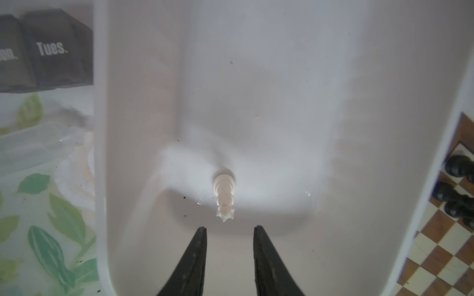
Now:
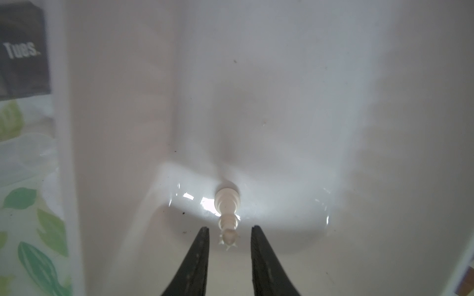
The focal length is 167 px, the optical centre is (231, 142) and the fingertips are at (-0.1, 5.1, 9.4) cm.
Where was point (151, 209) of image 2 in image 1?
[155, 193]
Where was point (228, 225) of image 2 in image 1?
[225, 202]
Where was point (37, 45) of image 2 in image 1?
[64, 44]
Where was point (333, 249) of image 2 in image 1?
[318, 229]
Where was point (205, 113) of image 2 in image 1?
[204, 106]
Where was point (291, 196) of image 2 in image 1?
[281, 182]
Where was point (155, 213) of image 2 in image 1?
[158, 197]
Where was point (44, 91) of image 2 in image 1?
[69, 83]
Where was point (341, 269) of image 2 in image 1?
[324, 245]
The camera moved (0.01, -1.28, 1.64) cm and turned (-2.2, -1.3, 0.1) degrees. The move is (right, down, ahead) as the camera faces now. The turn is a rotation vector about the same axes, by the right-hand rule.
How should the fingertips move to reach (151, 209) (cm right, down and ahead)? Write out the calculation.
Match in image 1: (155, 193)
Lens distortion: small
Without the rotation = (155, 193) rotated by (2.2, 1.3, -0.1) degrees = (160, 186)
Shift in y = 186 - 209 = -23 px
Pixels from centre = 186 - 142 = 44 px
Depth = (focal length * move down - pixels from centre * move ahead) / shift = (167 * (-1.28) - 44 * 1.64) / (-23) = (-213.76 - 72.16) / (-23) = -285.92 / (-23) = 12.4 cm
Right of the camera ≈ -5.9 cm
Down from the camera ≈ 4.7 cm
Offset = (right, down, depth) - fingertips = (-5.9, 4.7, 12.4) - (-0.1, 5.1, 9.4) = (-5.8, -0.4, 3.0) cm
Between the fingers? no
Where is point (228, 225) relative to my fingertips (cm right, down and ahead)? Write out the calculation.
Match in image 1: (225, 202)
Lens distortion: small
Without the rotation = (225, 202) rotated by (2.2, 1.3, -0.1) degrees = (229, 195)
Shift in y = 195 - 225 = -30 px
Pixels from centre = 195 - 142 = 53 px
Depth = (focal length * move down - pixels from centre * move ahead) / shift = (167 * (-1.28) - 53 * 1.64) / (-30) = (-213.76 - 86.92) / (-30) = -300.68 / (-30) = 10.0 cm
Right of the camera ≈ -0.2 cm
Down from the camera ≈ 4.7 cm
Offset = (right, down, depth) - fingertips = (-0.2, 4.7, 10.0) - (-0.1, 5.1, 9.4) = (-0.1, -0.4, 0.6) cm
Between the fingers? maybe
